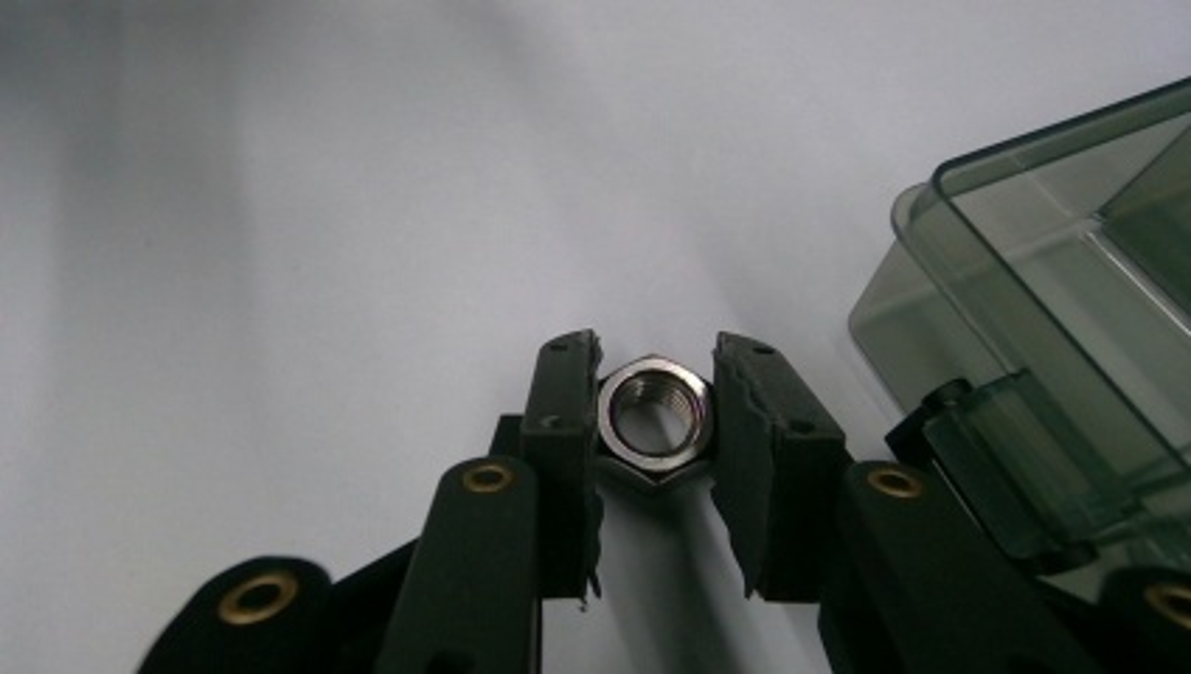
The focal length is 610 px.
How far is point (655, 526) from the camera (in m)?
0.104
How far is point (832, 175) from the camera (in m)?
0.142
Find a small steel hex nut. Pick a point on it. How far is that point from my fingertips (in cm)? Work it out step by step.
Where the fingertips would meet: at (642, 383), depth ≈ 11.2 cm
Small steel hex nut: at (650, 383), depth ≈ 9.8 cm
Ahead = object depth − fingertip depth = 9.8 − 11.2 = -1.4 cm
Right of the fingertips ≈ 0.0 cm
Down from the fingertips ≈ -0.1 cm
Straight-line distance = √(ahead² + right² + down²) = √((-1.4)² + 0.0² + (-0.1)²) = 1.4 cm
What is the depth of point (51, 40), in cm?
17.6
